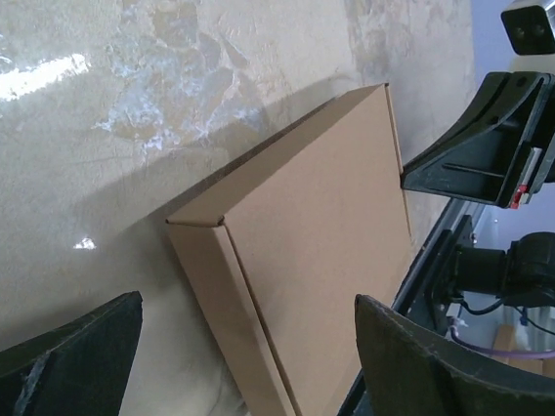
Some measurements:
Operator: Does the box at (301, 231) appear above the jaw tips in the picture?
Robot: Yes.
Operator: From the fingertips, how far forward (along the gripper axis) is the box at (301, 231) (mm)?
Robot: Roughly 47 mm.
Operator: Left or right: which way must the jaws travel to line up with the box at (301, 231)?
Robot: Pretty sure it's right.
